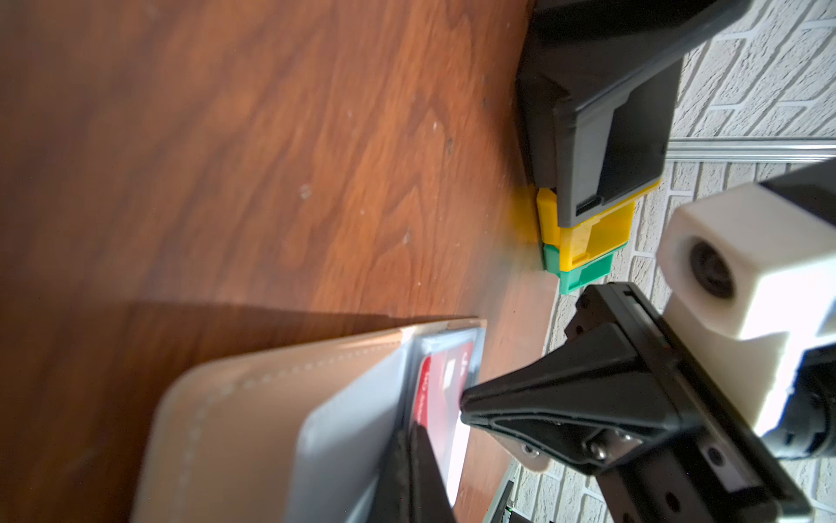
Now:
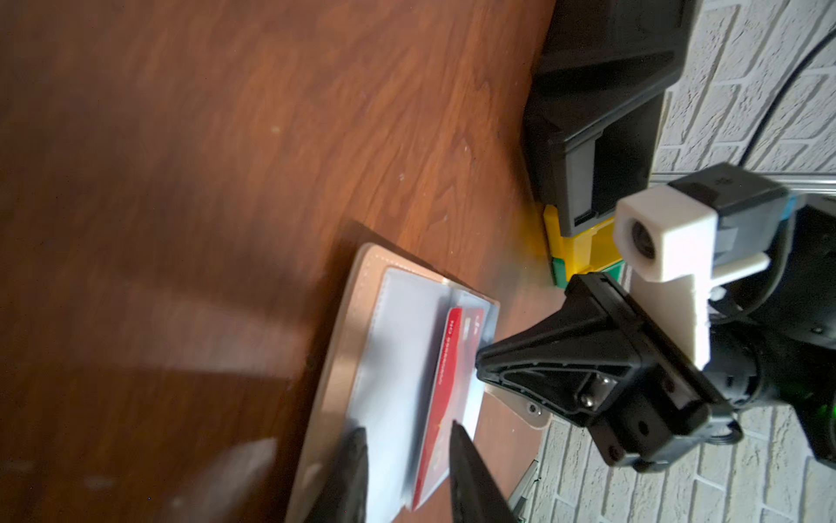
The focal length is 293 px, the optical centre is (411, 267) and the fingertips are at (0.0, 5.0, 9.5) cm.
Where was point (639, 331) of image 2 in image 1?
[675, 371]
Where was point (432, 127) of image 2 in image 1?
[368, 92]
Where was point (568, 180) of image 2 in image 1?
[575, 160]
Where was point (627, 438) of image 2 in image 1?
[649, 507]
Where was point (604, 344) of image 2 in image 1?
[630, 394]
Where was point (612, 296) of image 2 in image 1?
[638, 317]
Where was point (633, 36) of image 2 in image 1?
out of view
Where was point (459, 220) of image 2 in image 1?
[428, 235]
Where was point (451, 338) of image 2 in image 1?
[426, 395]
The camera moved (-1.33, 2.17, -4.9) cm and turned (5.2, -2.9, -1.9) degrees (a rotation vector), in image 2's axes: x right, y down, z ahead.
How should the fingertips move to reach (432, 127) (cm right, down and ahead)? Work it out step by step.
Same point in image 1: (368, 92)
Lens distortion: small
Without the rotation = (368, 92) rotated by (-5.2, 2.9, 1.9) degrees = (390, 126)
Parallax in x = 390 - 432 = -42 px
Pixels from centre = 390 - 411 = -21 px
Depth = (focal length * move right - pixels from centre * move ahead) / parallax = (293 * (-1.33) - (-21) * (-4.9)) / (-42) = (-389.69 - 102.9) / (-42) = -492.59 / (-42) = 11.7 cm
Right of the camera ≈ 0.8 cm
Down from the camera ≈ -5.2 cm
From the fingertips = (right, down, depth) - fingertips = (0.8, -5.2, 11.7) - (0.0, 5.0, 9.5) = (0.8, -10.2, 2.2) cm
Between the fingers? no
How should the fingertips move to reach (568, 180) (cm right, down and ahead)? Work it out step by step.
Same point in image 1: (575, 160)
Lens distortion: small
Without the rotation = (575, 160) rotated by (-5.2, 2.9, 1.9) degrees = (593, 192)
Parallax in x = 593 - 568 = 25 px
Pixels from centre = 593 - 411 = 182 px
Depth = (focal length * move right - pixels from centre * move ahead) / parallax = (293 * (-1.33) - 182 * (-4.9)) / 25 = (-389.69 - (-891.8)) / 25 = 502.11 / 25 = 20.1 cm
Right of the camera ≈ 10.8 cm
Down from the camera ≈ -5.6 cm
From the fingertips = (right, down, depth) - fingertips = (10.8, -5.6, 20.1) - (0.0, 5.0, 9.5) = (10.8, -10.6, 10.6) cm
Between the fingers? no
